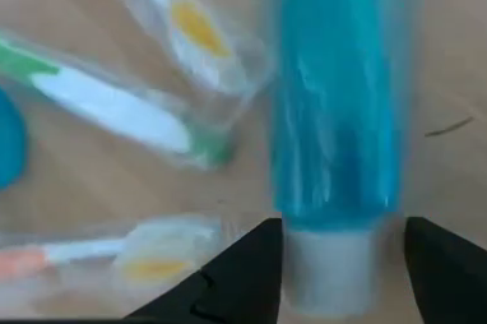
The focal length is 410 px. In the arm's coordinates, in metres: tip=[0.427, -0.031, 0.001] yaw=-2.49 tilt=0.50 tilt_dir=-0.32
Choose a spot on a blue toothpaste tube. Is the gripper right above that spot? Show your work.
Blue toothpaste tube: at (334, 117)
Spot straight below the gripper: (343, 231)
Error right in the picture ≈ 0.000 m
Error up in the picture ≈ 0.029 m
Picture right, in the arm's axes = (cos(yaw), sin(yaw)) = (cos(-2.49), sin(-2.49)) = (-0.795, -0.606)
Picture up, in the arm's axes = (-sin(yaw), cos(yaw)) = (0.606, -0.795)
Move = error right × picture right + error up × picture up = 0.000 × (-0.795, -0.606) + 0.029 × (0.606, -0.795) = (0.018, -0.023) m
Goal = tip + move = (0.427, -0.031) + (0.018, -0.023) = (0.445, -0.054) m
Length of the move = √(0.018² + (-0.023)²) = 0.029 m
Lined up (within 0.02 m)? 0.029 ≥ 0.02, so no
